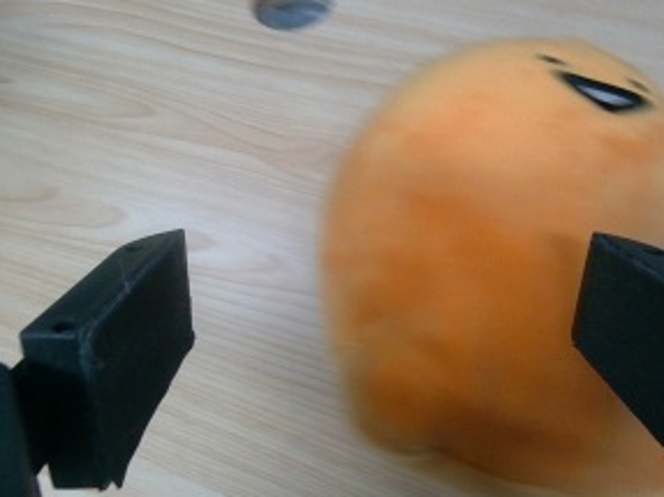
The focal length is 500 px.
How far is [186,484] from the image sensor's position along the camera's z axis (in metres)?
0.190

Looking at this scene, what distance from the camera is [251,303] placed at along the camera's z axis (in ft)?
0.721

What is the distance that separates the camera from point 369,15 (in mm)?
293

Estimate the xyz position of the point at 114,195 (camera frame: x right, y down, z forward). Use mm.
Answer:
(-109, -27, 251)

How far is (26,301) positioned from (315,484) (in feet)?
0.503

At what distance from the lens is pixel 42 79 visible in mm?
292

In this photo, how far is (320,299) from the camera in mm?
218

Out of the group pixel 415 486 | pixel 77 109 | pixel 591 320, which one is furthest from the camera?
pixel 77 109

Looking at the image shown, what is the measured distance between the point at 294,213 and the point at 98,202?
0.329ft

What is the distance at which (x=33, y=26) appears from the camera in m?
0.313

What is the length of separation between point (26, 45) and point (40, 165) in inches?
3.89

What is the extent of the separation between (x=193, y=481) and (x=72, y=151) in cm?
18.1

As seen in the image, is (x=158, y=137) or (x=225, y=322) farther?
(x=158, y=137)

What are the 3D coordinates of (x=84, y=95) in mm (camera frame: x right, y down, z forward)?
(-140, -87, 283)

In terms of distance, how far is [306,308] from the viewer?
0.217 m

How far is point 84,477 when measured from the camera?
0.071 m

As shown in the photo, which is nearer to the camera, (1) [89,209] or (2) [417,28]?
(1) [89,209]

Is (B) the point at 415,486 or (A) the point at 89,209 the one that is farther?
(A) the point at 89,209

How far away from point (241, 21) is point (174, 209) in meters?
0.131

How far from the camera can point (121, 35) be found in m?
0.303

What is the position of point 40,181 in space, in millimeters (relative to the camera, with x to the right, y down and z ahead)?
(-151, -35, 259)

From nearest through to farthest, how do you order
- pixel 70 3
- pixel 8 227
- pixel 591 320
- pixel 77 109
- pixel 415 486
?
pixel 591 320 → pixel 415 486 → pixel 8 227 → pixel 77 109 → pixel 70 3

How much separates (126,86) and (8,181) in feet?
0.265
